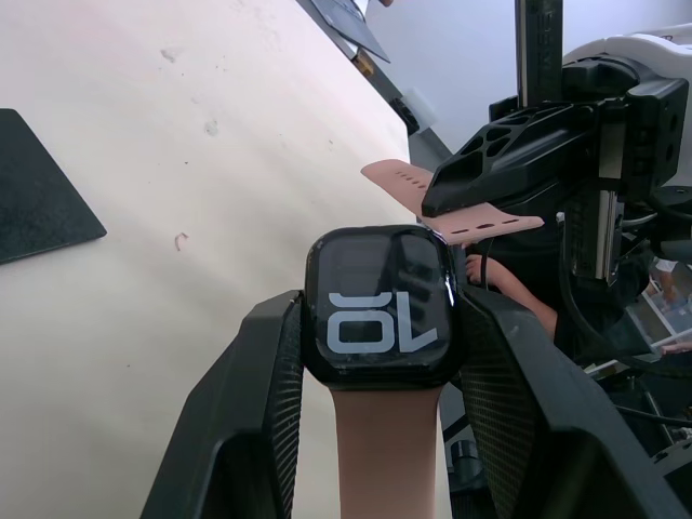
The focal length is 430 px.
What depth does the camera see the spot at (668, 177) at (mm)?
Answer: 140 mm
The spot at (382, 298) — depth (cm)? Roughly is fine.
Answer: 9 cm
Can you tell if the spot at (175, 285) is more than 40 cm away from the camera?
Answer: No
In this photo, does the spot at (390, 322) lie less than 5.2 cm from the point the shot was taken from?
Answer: No
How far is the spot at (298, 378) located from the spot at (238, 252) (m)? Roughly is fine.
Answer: 0.14 m
